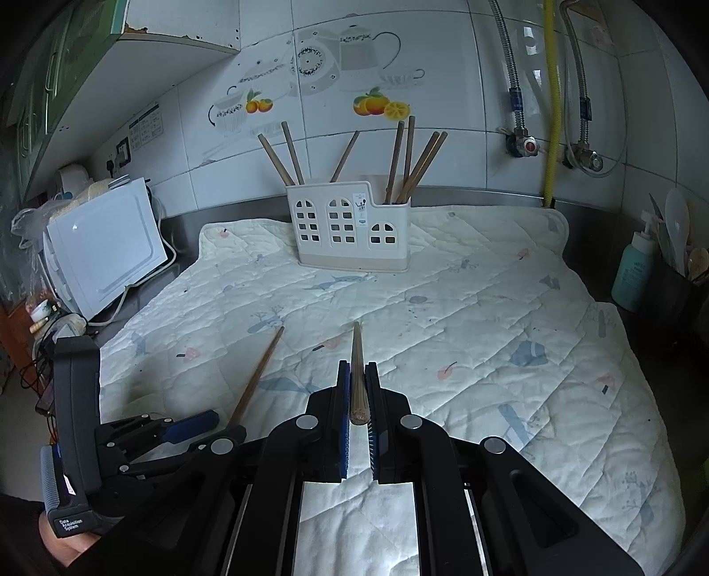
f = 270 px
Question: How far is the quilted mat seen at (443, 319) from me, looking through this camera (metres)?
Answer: Roughly 0.31 metres

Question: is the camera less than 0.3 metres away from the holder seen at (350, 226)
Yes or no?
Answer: No

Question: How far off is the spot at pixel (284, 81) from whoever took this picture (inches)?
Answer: Roughly 15 inches

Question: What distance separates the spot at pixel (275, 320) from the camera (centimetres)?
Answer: Roughly 34 centimetres

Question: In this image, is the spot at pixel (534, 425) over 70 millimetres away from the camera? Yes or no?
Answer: Yes

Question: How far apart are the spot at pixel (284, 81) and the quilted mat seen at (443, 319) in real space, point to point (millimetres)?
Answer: Roughly 512 millimetres

